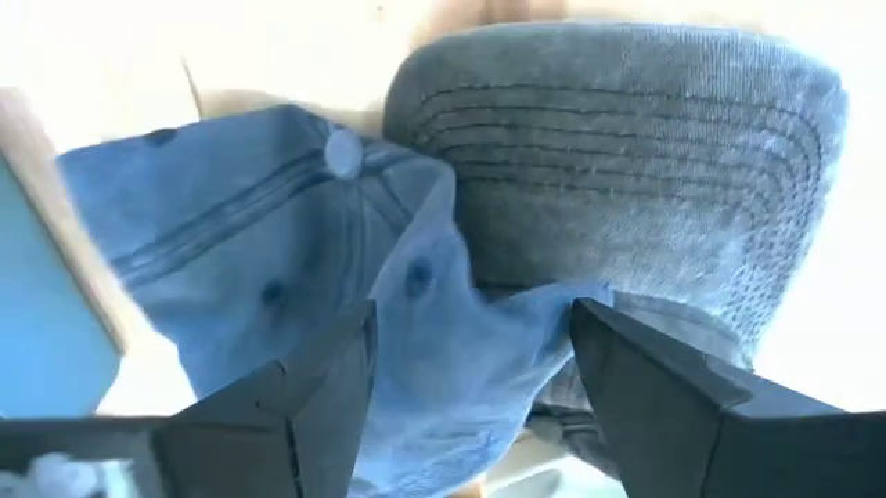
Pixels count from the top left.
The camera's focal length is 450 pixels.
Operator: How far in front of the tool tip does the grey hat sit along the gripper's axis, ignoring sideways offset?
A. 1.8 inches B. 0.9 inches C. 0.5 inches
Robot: A.
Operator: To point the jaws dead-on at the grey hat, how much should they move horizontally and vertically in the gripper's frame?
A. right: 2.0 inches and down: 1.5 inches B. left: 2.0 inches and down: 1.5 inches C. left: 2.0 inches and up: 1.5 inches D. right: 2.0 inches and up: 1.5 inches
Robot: D.
